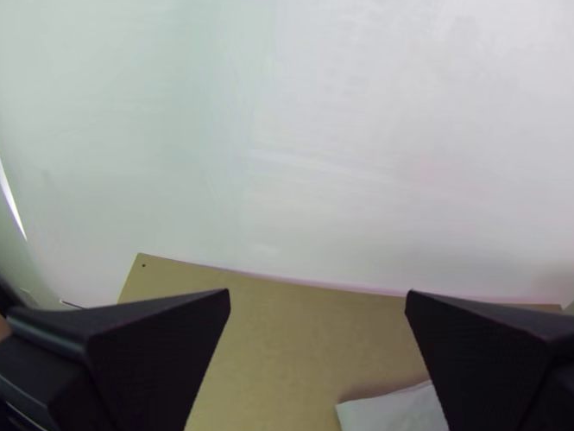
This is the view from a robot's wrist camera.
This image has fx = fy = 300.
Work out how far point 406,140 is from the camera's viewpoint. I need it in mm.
It's about 382 millimetres away.
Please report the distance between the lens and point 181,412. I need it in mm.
67 millimetres from the camera.
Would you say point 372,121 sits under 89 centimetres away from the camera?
Yes.
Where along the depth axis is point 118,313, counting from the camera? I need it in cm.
I'd estimate 5.9 centimetres.
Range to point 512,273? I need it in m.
It's about 0.573 metres away.
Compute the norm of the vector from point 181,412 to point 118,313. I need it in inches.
Estimated: 1.4 inches.
